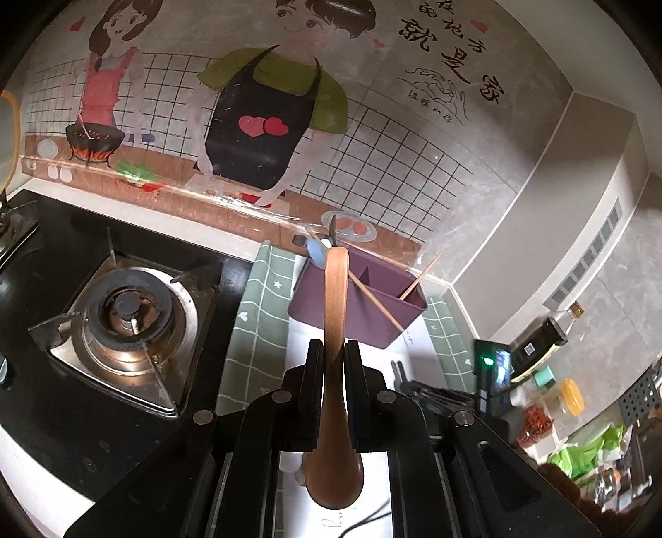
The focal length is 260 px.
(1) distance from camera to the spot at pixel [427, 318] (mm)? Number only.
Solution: 540
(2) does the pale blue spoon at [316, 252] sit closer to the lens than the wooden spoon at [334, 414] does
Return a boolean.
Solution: false
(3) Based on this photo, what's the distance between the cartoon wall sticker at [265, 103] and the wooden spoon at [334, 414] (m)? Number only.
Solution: 0.426
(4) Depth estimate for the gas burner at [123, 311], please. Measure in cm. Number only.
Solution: 21.3
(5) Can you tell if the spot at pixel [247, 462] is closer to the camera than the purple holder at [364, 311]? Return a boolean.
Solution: true
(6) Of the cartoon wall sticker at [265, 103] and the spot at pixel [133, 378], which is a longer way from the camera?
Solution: cartoon wall sticker at [265, 103]
